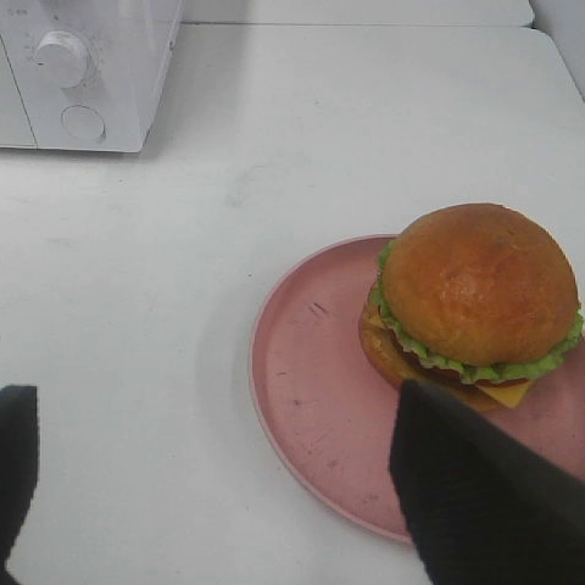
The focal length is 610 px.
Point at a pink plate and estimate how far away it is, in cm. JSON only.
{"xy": [326, 407], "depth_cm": 38.3}
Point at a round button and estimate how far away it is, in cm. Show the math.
Position in the image: (82, 121)
Endpoints: (62, 123), (104, 123)
Apparent size = 104 - 62 = 42 px
Actual size ≈ 3.5 cm
Distance = focal length * actual size / apparent size = 610 * 3.5 / 42 = 50.8 cm
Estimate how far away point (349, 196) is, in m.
0.504
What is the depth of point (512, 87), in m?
0.595
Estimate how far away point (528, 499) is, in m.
0.077
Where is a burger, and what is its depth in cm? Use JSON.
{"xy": [472, 313], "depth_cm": 31.6}
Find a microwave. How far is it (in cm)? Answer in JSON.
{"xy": [14, 73], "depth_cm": 47.0}
